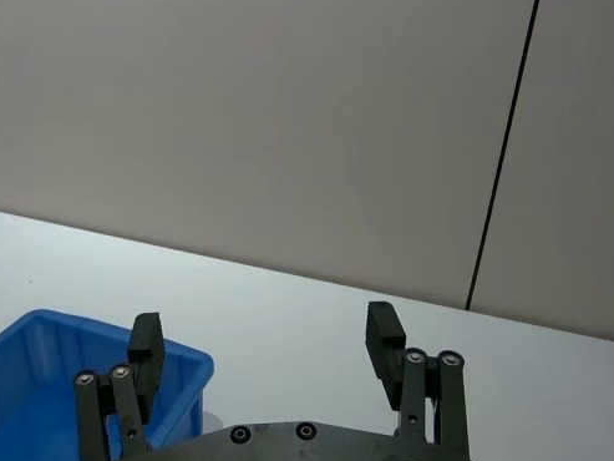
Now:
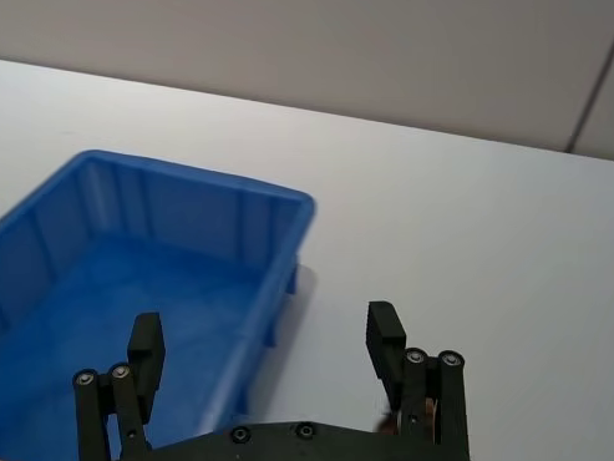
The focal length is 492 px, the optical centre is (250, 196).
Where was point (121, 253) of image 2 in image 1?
[56, 401]
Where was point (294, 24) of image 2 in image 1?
[232, 194]
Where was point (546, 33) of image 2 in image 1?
[430, 211]
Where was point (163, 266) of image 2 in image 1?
hidden
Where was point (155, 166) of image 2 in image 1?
[89, 326]
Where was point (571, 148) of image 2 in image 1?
[469, 306]
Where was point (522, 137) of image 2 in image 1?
[427, 294]
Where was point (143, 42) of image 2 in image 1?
[109, 203]
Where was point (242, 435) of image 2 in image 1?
on the gripper
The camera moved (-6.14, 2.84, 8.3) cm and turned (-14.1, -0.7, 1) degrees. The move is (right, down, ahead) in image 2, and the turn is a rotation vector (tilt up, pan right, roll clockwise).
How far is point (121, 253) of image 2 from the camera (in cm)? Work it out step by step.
Same point in image 1: (56, 401)
Lens distortion: small
With the camera's turn undone = (56, 401) rotated by (14.1, 0.7, -1) degrees = (78, 272)
Disparity in x = 78 - 121 = -43 px
Pixels from centre = 78 - 250 = -172 px
Depth = (focal length · move right - pixels from centre · move ahead) / disparity = (492 · (-6.14) - (-172) · 8.3) / (-43) = (-3020.88 - (-1427.6)) / (-43) = -1593.28 / (-43) = 37.1 cm
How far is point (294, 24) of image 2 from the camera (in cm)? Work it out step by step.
Same point in image 1: (232, 194)
Lens distortion: small
With the camera's turn undone = (232, 194) rotated by (14.1, 0.7, -1) degrees = (236, 71)
Disparity in x = 236 - 294 = -58 px
Pixels from centre = 236 - 250 = -14 px
Depth = (focal length · move right - pixels from centre · move ahead) / disparity = (492 · (-6.14) - (-14) · 8.3) / (-58) = (-3020.88 - (-116.2)) / (-58) = -2904.68 / (-58) = 50.1 cm
